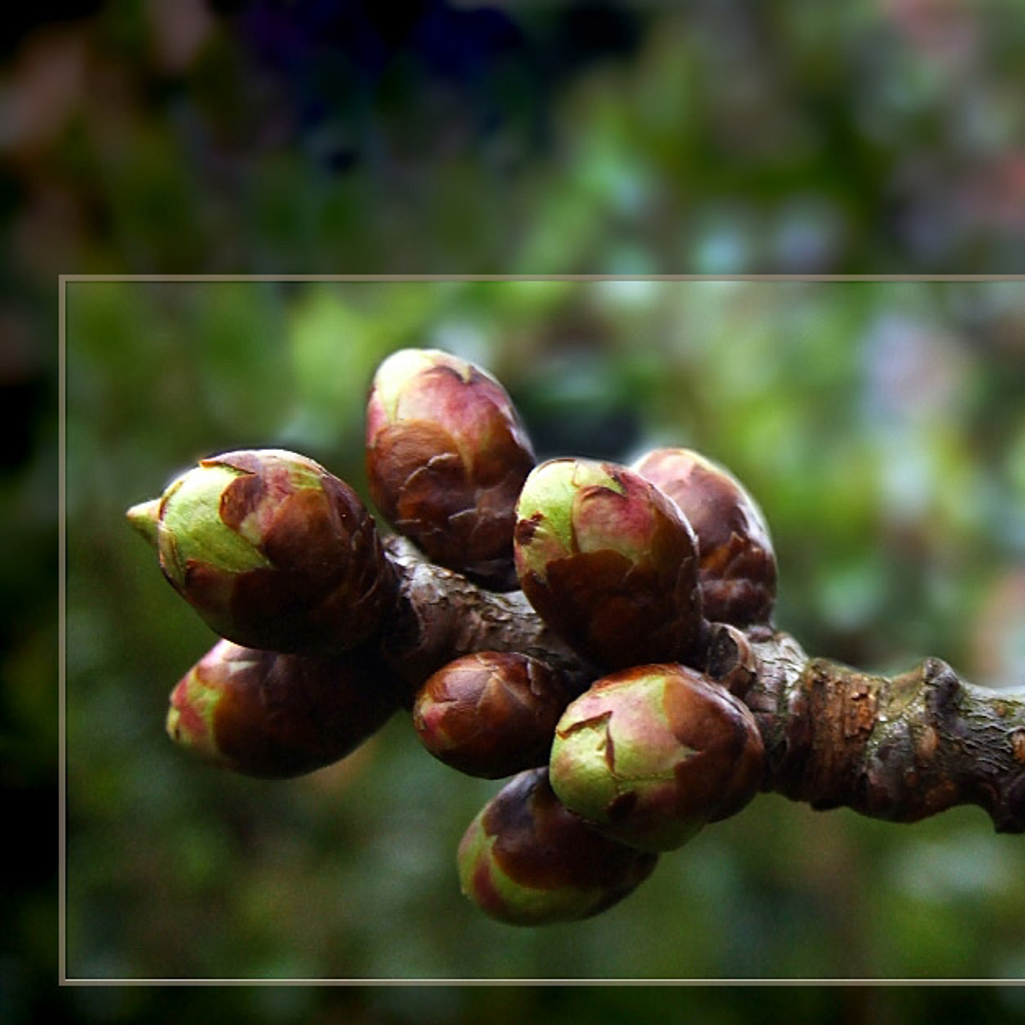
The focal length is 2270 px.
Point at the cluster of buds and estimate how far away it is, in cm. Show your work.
Location: (486, 707)
Edges: (138, 505), (760, 736)
Apparent size = sqrt((760 - 138)**2 + (736 - 505)**2) = 664 px
Real size ~ 2.3 cm
Depth = focal length * real size / apparent size = 2270 * 2.3 / 664 = 7.9 cm
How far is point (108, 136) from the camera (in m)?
0.106
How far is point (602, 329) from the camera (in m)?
0.103
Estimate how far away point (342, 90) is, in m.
0.104
